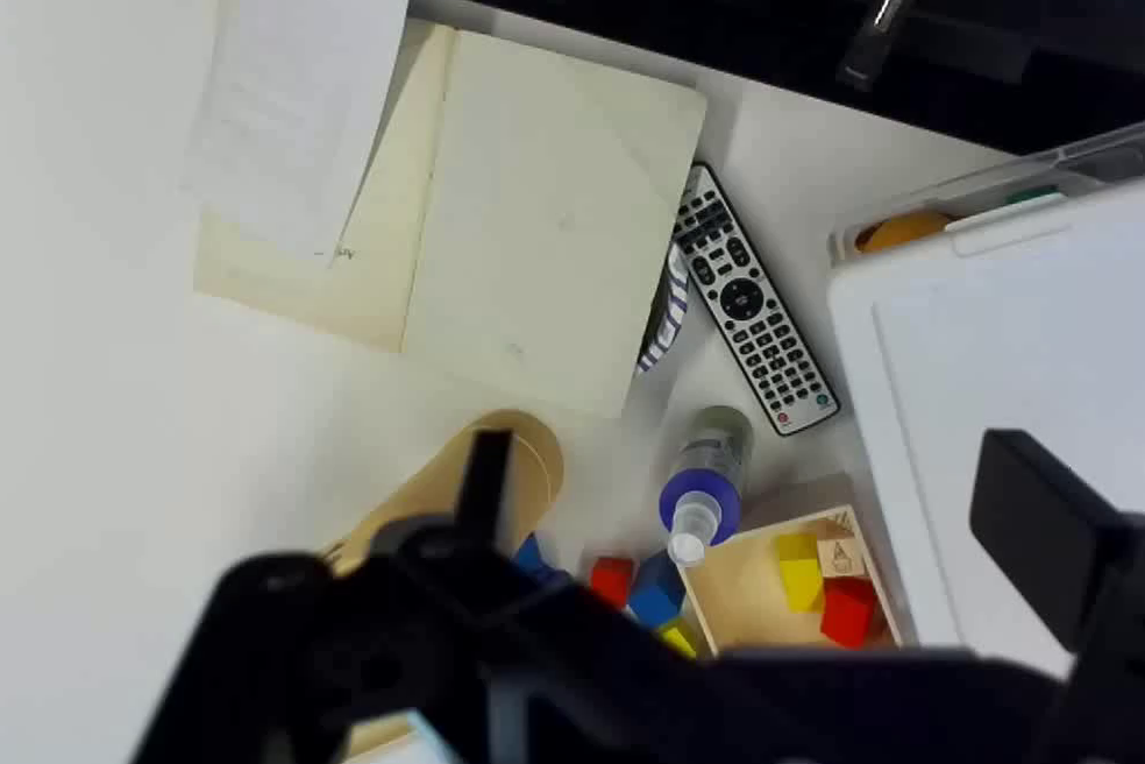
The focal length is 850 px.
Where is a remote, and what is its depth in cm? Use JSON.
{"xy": [732, 282], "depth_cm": 59.6}
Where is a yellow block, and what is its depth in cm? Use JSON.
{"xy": [799, 567], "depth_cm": 61.6}
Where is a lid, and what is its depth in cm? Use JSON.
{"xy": [1053, 323], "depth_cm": 46.6}
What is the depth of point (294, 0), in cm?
59.5
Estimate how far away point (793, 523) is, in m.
0.581
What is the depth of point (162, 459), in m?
0.745
